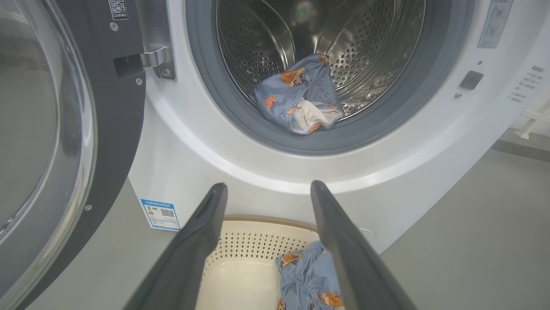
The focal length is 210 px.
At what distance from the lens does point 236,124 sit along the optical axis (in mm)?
319

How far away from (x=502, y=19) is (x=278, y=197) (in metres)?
0.391

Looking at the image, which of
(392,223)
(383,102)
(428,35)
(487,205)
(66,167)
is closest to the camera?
(66,167)

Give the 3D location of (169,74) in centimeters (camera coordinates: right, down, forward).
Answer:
(-13.6, -9.5, 26.8)

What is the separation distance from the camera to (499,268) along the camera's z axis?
56.2 centimetres

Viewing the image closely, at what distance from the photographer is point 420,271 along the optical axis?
52.5 cm

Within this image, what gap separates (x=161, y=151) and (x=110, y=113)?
138 millimetres

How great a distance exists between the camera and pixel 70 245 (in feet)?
0.696

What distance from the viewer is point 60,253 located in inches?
8.03

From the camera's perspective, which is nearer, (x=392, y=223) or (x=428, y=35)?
(x=428, y=35)

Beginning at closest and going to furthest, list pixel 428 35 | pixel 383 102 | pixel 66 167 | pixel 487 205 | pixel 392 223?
pixel 66 167 < pixel 428 35 < pixel 383 102 < pixel 392 223 < pixel 487 205

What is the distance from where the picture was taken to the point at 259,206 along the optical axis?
16.33 inches

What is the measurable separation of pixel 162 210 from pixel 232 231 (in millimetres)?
152

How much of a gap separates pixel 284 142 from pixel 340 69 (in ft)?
1.124

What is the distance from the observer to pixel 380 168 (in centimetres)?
36.7

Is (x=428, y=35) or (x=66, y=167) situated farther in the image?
(x=428, y=35)

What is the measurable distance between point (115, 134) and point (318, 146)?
0.273 metres

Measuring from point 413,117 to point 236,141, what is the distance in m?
0.270

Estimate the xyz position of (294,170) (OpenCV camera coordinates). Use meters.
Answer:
(0.034, 0.039, 0.378)

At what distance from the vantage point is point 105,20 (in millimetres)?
166

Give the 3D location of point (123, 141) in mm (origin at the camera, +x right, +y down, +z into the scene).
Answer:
(-169, -8, 229)

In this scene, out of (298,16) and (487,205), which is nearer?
(298,16)

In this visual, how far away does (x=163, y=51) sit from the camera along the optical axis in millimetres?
244
